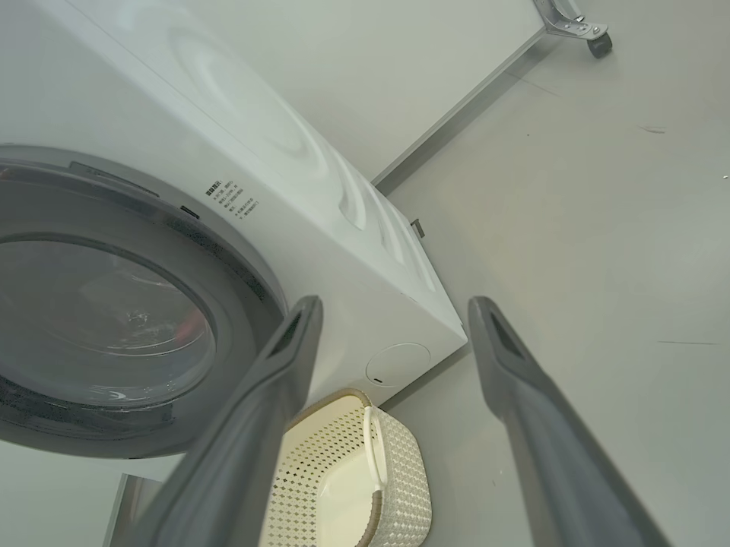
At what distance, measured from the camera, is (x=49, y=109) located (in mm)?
318

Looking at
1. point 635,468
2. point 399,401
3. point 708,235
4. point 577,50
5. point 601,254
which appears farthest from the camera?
point 577,50

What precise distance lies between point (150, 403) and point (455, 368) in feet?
1.539

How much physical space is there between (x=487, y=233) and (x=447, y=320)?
0.829 ft

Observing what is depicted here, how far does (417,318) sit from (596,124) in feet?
1.708

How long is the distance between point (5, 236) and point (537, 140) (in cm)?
85.4

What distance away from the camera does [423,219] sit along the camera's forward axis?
0.918m

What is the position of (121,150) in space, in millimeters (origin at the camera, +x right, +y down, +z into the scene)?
(-218, -110, 344)

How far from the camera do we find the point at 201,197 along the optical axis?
0.378 meters

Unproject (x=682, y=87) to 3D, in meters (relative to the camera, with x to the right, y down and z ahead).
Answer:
(0.521, -0.307, 0.594)

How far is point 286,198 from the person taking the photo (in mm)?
397

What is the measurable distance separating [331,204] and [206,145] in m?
0.189

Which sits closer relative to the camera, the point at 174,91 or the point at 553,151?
the point at 174,91

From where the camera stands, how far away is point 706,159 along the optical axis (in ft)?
1.625

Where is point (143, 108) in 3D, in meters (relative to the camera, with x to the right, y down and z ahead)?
(-0.189, -0.140, 0.329)

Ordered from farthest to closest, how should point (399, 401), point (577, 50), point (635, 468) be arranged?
1. point (577, 50)
2. point (399, 401)
3. point (635, 468)

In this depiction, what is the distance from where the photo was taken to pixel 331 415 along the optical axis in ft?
1.860

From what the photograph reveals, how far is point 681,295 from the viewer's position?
1.368 feet

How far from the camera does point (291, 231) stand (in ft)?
1.356

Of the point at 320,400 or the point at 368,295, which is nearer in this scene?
the point at 368,295

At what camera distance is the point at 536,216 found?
0.663 metres

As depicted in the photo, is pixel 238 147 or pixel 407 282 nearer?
pixel 238 147

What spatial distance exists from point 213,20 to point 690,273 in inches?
37.05
